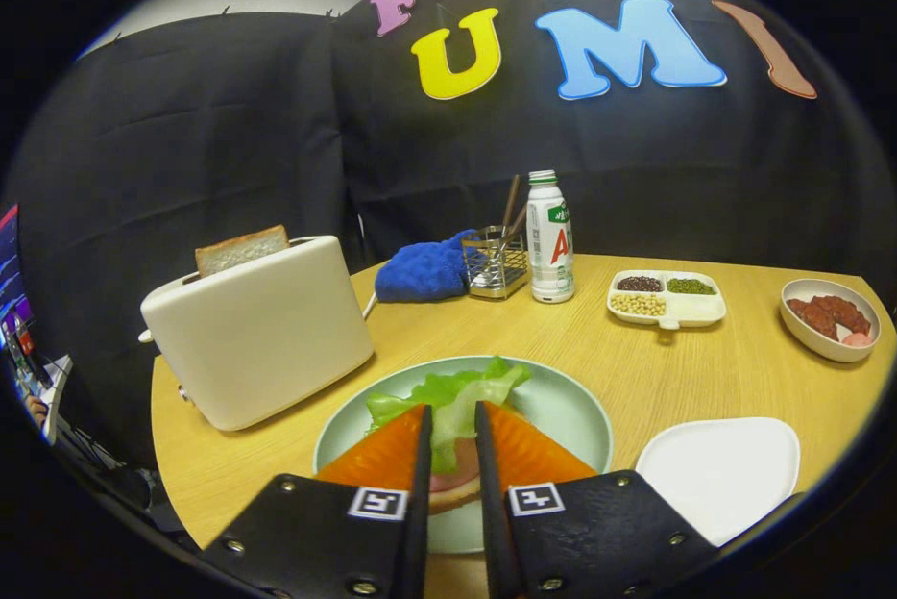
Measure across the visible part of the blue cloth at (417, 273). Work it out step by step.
True span ≈ 15.5 cm
Edges: (374, 284), (463, 262)
Apparent span = √((463 − 374)² + (284 − 262)²) = 92 px
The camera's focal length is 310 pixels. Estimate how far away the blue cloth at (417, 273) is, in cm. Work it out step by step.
Depth = focal length × true span / apparent span = 310 × 15.5 / 92 = 52.2 cm
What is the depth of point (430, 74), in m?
0.70
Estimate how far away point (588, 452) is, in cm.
16.7
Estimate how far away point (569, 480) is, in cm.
7.2
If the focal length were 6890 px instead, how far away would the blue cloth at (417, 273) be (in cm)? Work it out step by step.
Depth = focal length × true span / apparent span = 6890 × 15.5 / 92 = 1160.8 cm
